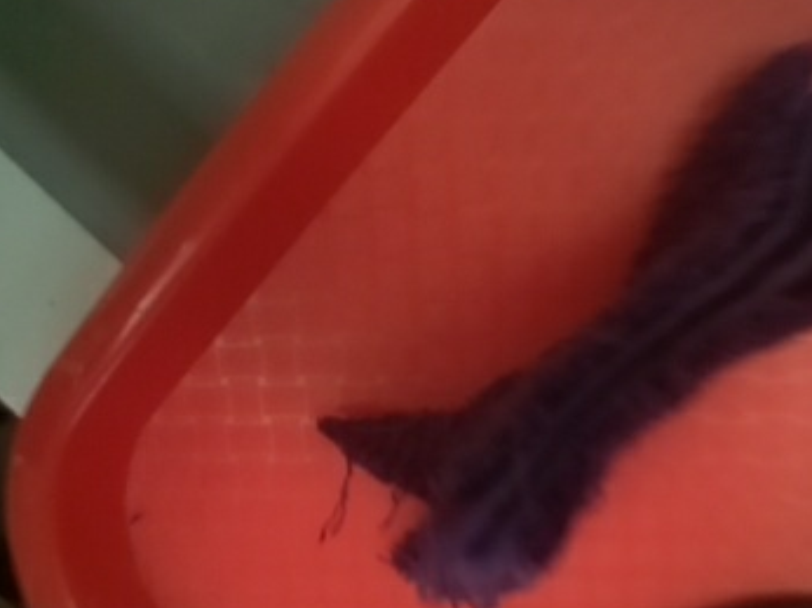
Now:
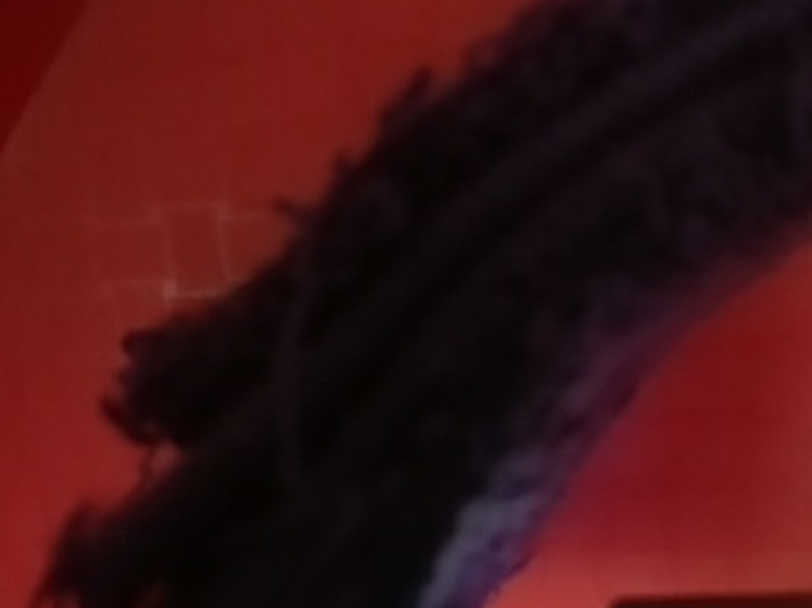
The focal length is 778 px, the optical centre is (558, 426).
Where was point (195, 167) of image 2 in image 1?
[366, 327]
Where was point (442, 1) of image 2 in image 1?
[510, 249]
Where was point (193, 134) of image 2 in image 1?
[367, 309]
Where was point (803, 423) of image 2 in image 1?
[701, 478]
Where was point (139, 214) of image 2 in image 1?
[330, 350]
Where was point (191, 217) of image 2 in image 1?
[361, 353]
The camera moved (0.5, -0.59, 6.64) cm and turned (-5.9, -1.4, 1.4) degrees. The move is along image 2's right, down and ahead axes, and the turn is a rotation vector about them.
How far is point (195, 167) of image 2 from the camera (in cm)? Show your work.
In image 1: (366, 327)
Lens distortion: too large to triangulate
Estimated depth ≈ 8.2 cm
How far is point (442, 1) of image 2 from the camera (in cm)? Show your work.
In image 1: (510, 249)
Lens distortion: too large to triangulate
Estimated depth ≈ 7.5 cm
